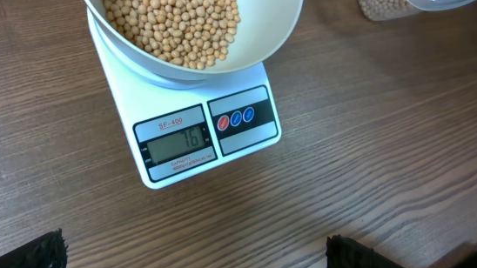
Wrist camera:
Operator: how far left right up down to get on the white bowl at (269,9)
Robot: Right by 5.5 cm, up by 7.4 cm
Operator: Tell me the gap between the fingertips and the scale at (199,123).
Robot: 17.9 cm
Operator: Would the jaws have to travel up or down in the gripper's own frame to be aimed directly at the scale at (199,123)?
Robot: Down
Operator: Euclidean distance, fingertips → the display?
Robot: 17.0 cm
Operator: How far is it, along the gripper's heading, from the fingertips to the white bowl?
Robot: 19.2 cm
